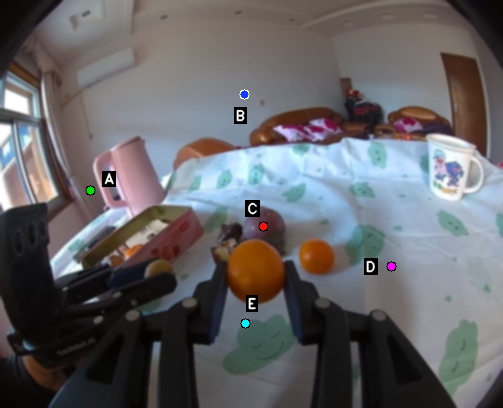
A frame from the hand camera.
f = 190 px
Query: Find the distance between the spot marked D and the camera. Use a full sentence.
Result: The distance between the lens and the spot marked D is 15.1 centimeters.
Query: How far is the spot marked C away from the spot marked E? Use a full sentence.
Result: distance from the spot marked C to the spot marked E is roughly 10.3 centimeters
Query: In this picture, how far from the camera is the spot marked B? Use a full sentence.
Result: The camera depth at the spot marked B is 250.4 centimeters.
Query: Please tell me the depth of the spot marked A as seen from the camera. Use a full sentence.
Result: The spot marked A is at a depth of 170.8 centimeters.
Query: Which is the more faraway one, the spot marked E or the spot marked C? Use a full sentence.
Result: Given the spot marked E and the spot marked C, the farther one from the lens is the spot marked C.
